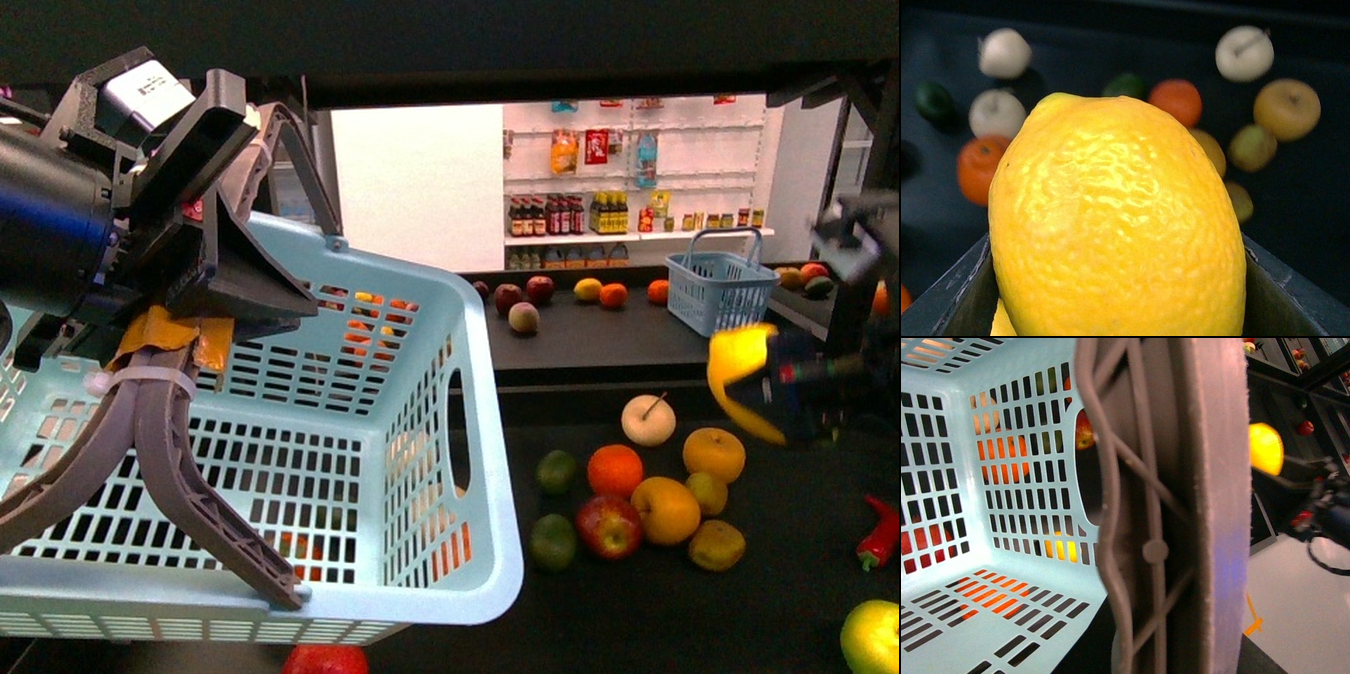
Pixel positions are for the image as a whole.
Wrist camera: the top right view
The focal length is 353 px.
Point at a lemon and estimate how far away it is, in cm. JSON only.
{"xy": [1120, 233], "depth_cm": 7.1}
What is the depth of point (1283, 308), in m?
0.07
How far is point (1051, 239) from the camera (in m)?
0.07
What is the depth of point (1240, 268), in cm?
8.1
